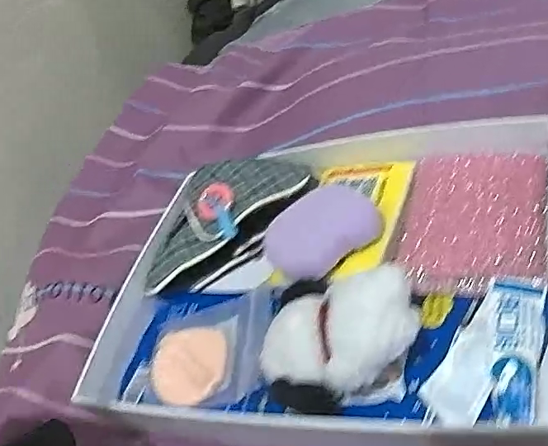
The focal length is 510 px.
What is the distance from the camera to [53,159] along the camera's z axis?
2.080 feet

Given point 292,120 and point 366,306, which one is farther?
point 292,120

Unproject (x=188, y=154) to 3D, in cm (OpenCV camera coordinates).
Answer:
(-7.4, -5.9, 42.8)

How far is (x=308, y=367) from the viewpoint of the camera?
214 mm

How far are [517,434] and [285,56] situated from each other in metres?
0.39

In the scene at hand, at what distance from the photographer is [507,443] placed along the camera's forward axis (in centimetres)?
15.0

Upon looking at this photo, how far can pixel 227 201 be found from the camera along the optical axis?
325 millimetres

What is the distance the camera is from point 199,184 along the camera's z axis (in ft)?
1.17

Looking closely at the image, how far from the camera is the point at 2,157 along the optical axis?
565 mm

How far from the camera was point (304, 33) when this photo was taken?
47.6 cm

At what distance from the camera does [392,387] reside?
213mm

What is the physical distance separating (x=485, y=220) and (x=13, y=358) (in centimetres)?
33.8

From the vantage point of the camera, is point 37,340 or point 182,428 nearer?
point 182,428

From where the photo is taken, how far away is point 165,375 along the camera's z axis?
0.920 feet

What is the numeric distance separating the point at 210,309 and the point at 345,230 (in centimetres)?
10.6

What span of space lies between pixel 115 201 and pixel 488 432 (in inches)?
14.14

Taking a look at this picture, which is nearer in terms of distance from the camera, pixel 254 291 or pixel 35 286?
pixel 254 291

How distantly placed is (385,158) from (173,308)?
0.17m

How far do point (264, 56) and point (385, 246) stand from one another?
0.28 m

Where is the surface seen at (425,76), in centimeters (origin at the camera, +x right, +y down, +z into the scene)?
(10.4, -11.0, 34.9)

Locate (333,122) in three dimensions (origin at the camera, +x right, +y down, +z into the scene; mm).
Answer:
(40, -74, 367)

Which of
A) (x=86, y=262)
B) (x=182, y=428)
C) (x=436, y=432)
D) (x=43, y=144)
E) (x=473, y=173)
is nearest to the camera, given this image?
(x=436, y=432)

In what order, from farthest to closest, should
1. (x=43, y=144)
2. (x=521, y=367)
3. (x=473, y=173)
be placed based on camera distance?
(x=43, y=144) > (x=473, y=173) > (x=521, y=367)
